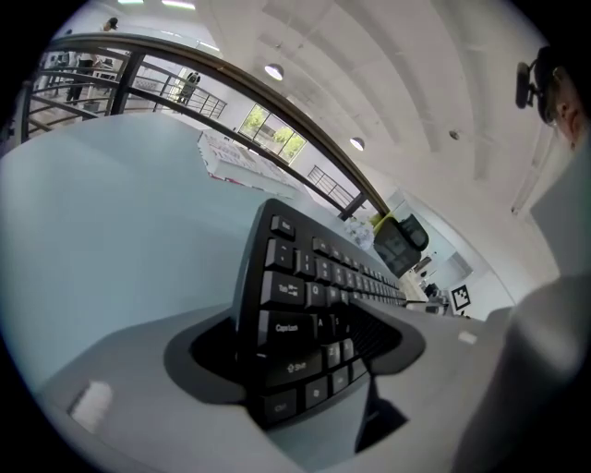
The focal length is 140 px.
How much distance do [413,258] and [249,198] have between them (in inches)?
51.34

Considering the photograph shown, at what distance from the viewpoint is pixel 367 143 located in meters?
4.713

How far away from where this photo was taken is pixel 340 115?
4235 millimetres

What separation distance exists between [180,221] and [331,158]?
27.31 inches

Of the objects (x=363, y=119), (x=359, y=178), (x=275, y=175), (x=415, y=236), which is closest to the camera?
(x=275, y=175)

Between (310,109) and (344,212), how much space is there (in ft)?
21.160

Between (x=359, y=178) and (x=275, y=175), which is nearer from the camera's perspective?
(x=275, y=175)

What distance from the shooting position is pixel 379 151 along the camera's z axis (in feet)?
14.282

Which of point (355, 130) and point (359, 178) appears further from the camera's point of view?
point (355, 130)

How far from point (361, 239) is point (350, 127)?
6.037m

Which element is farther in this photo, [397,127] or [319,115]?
[319,115]

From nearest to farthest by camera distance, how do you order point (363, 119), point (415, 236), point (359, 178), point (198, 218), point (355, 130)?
point (198, 218), point (359, 178), point (415, 236), point (363, 119), point (355, 130)

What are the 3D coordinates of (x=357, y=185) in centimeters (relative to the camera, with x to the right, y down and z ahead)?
(36.0, -29.1, 76.8)

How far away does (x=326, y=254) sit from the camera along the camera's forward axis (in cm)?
11.6

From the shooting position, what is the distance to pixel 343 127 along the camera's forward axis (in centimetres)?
473.4

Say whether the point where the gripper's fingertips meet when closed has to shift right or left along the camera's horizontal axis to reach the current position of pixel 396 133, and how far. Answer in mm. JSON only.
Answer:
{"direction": "right", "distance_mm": 3043}

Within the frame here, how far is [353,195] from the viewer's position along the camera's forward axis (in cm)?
500.0

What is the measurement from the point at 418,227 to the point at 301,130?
1131 mm

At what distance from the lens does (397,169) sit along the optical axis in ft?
12.462

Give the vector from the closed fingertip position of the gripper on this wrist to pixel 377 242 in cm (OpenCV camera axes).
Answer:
(62.8, 1.7, 91.0)

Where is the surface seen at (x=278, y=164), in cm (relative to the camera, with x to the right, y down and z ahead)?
(-9.2, -32.7, 61.6)

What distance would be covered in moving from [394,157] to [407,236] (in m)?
4.626

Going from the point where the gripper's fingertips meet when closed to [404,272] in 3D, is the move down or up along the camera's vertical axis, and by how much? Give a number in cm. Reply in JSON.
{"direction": "down", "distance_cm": 26.9}

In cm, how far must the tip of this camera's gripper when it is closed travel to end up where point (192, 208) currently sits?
16.0

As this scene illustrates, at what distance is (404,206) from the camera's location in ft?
14.657

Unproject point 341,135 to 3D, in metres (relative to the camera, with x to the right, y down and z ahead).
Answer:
(1.923, -4.364, 5.241)

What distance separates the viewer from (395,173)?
3856mm
